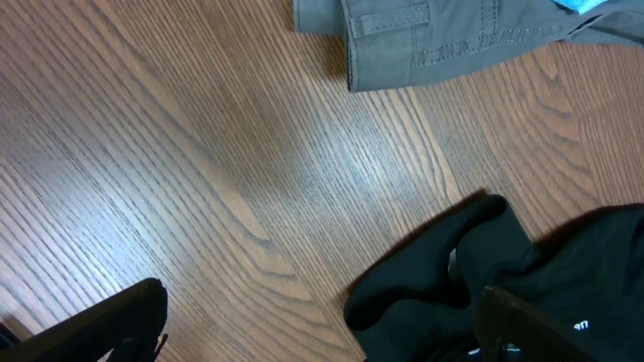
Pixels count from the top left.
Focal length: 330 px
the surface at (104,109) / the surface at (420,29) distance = 216 mm
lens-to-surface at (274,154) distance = 254 mm
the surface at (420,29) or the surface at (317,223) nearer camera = the surface at (420,29)
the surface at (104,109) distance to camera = 227 mm
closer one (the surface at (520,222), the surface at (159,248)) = the surface at (159,248)
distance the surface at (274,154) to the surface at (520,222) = 239 mm
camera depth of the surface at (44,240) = 239 mm
